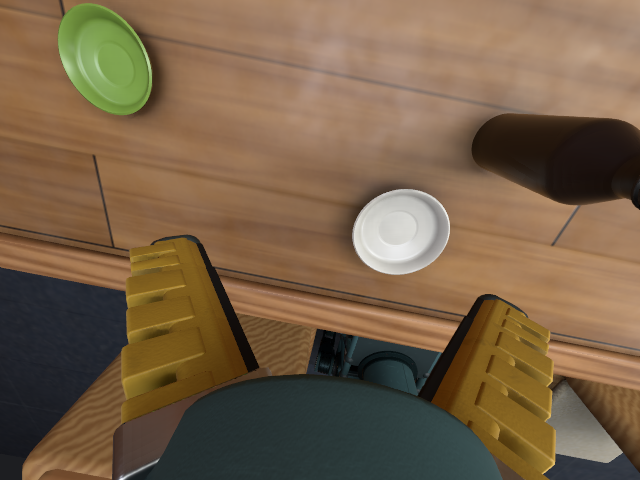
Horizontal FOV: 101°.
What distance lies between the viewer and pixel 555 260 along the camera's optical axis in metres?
0.333

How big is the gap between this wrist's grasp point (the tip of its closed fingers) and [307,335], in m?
0.681

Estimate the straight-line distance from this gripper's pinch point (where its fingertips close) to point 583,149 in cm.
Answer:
17.6

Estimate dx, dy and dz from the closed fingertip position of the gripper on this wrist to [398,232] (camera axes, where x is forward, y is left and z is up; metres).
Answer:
(0.209, -0.090, 0.033)

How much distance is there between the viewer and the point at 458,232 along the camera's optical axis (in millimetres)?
326

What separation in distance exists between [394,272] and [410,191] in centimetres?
10.4

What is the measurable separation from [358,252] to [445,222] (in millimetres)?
103

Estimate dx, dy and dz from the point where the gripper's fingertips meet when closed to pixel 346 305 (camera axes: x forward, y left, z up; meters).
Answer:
(0.262, -0.032, -0.070)

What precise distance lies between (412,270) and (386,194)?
105mm

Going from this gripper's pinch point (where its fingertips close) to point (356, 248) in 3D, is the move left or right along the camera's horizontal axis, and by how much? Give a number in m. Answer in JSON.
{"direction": "right", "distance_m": 0.038}

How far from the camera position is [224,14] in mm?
247

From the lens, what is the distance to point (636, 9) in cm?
22.3

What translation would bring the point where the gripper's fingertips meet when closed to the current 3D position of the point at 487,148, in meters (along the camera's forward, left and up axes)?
(0.131, -0.150, 0.109)

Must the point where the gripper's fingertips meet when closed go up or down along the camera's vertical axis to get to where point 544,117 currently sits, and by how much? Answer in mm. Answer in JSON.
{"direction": "up", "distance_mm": 118}

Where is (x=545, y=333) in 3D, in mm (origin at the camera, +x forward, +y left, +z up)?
(90, -77, -32)

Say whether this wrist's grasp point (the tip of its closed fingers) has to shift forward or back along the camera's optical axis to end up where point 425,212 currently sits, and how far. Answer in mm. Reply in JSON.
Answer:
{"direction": "forward", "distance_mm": 191}

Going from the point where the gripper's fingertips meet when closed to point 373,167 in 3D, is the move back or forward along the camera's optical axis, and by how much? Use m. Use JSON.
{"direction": "forward", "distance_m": 0.183}

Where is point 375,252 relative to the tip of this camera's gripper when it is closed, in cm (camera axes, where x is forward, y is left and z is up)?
(22.0, -6.4, 0.7)

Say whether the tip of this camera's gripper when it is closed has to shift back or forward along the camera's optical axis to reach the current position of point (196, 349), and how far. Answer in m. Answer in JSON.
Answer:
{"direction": "back", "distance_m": 0.055}

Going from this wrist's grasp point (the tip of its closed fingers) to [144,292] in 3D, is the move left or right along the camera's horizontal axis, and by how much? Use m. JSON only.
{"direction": "left", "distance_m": 0.055}
